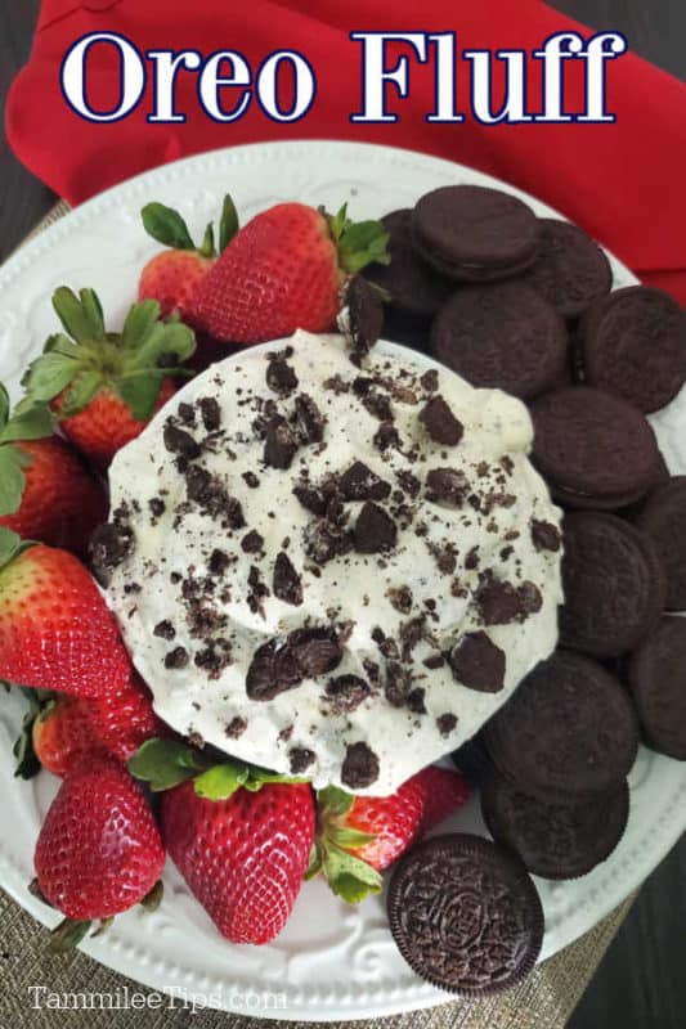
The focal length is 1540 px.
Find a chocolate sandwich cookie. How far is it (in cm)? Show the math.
Location: (465, 915)
Edge pixels: (415, 846), (515, 982)
Size in the image = √((515 - 415)² + (982 - 846)²) = 169 px
True size ≈ 4.6 cm
Distance = focal length × true size / size in the image = 1540 × 4.6 / 169 = 41.9 cm
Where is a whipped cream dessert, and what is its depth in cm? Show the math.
Location: (332, 560)
Edge pixels: (112, 517), (556, 606)
Size in the image = √((556 - 112)² + (606 - 517)²) = 453 px
True size ≈ 11.8 cm
Distance = focal length × true size / size in the image = 1540 × 11.8 / 453 = 40.1 cm
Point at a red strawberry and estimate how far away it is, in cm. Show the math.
Location: (232, 835)
Edge pixels: (167, 740), (286, 920)
Size in the image = √((286 - 167)² + (920 - 740)²) = 216 px
True size ≈ 5.7 cm
Distance = focal length × true size / size in the image = 1540 × 5.7 / 216 = 40.6 cm
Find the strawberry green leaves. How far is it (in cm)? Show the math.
Location: (197, 768)
Edge pixels: (129, 760), (305, 781)
Size in the image = √((305 - 129)² + (781 - 760)²) = 177 px
True size ≈ 4.7 cm
Distance = focal length × true size / size in the image = 1540 × 4.7 / 177 = 40.9 cm
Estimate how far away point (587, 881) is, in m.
0.43
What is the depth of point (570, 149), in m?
0.53
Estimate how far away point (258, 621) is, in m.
0.40
